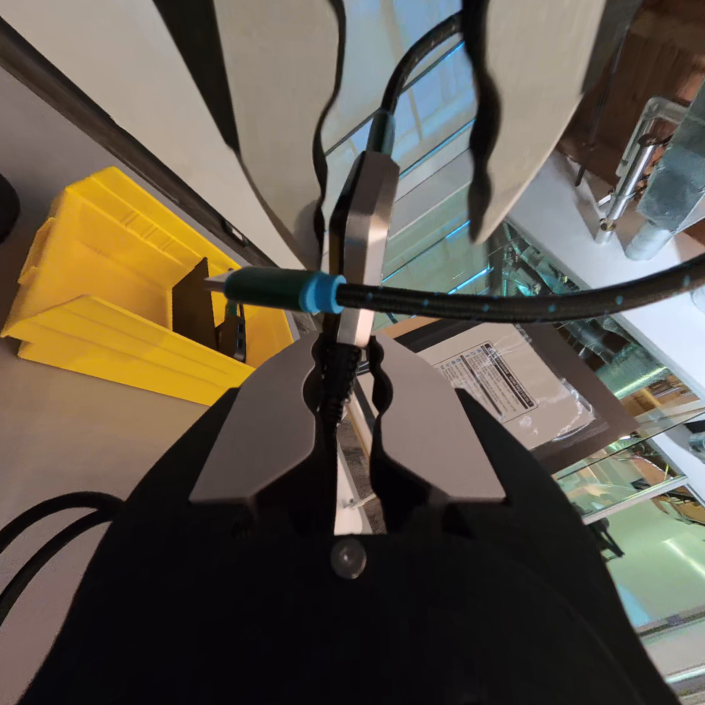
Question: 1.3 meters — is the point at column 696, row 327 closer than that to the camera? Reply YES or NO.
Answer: NO

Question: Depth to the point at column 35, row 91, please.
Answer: ~1.58 meters

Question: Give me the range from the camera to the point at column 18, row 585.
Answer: ~0.18 meters

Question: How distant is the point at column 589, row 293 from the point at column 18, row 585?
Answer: ~0.32 meters

